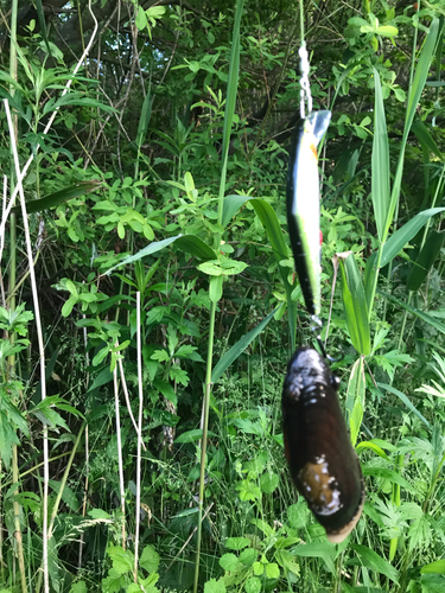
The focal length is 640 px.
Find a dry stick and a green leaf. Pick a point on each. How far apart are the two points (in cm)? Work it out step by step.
Dry stick: at (139, 435), depth ≈ 109.2 cm
Green leaf: at (409, 113), depth ≈ 73.0 cm
Difference across the image ≈ 57.4 cm
Depth difference = 109.2 - 73.0 = 36.2 cm
Straight-line distance = √(difference across the image² + depth difference²) = √(57.4² + 36.2²) = 67.9 cm
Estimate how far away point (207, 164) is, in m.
1.515
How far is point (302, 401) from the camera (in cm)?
48.7
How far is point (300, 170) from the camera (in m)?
0.496
